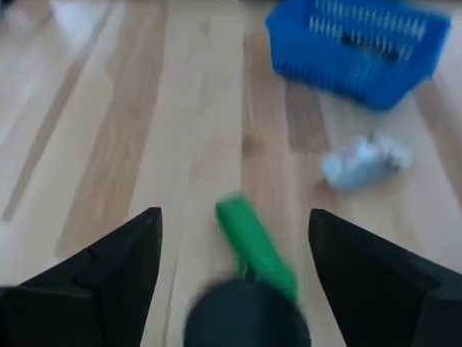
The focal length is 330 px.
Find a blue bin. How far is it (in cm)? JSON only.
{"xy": [363, 39], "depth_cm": 37.2}
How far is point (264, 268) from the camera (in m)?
0.199
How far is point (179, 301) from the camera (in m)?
0.219
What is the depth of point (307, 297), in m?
0.219
